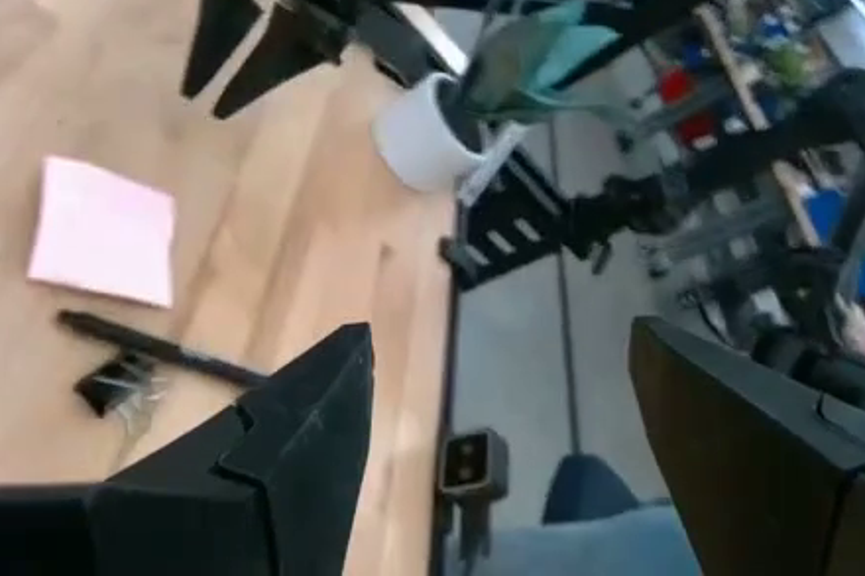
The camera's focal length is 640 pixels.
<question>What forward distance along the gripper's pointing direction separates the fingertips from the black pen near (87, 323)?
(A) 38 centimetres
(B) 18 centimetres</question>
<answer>(B) 18 centimetres</answer>
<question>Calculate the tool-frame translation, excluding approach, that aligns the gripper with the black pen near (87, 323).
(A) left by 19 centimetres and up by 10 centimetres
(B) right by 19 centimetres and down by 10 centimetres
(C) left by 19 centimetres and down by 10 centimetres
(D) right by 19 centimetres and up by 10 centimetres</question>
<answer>(C) left by 19 centimetres and down by 10 centimetres</answer>
